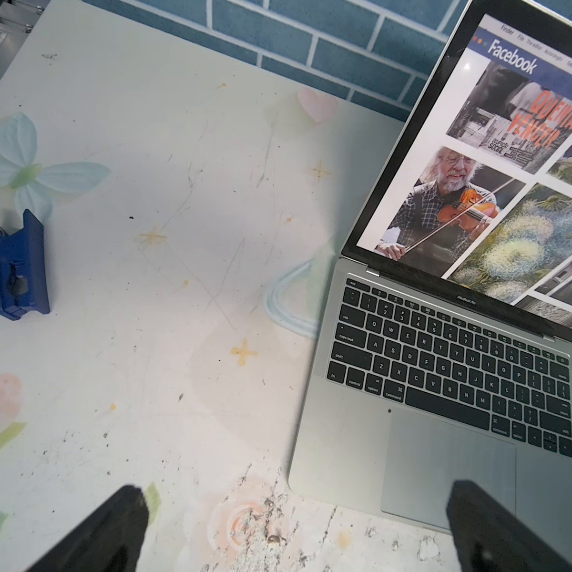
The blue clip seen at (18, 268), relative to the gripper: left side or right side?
left
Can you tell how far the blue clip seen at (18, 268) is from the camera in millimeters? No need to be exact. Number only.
256
